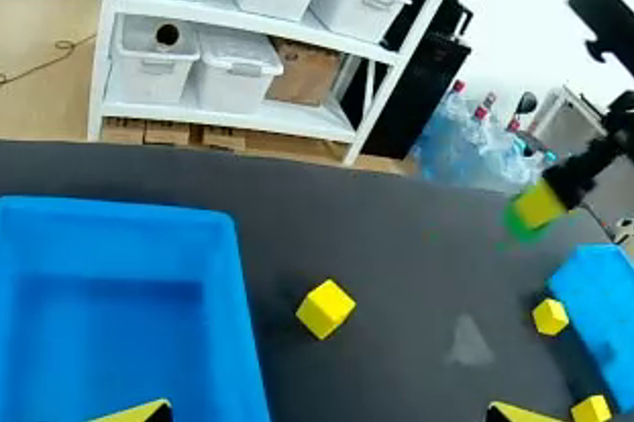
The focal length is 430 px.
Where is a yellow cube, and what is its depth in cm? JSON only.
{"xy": [329, 304], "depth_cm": 33.0}
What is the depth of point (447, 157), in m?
1.948
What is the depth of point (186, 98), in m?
1.493
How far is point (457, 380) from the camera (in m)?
0.369
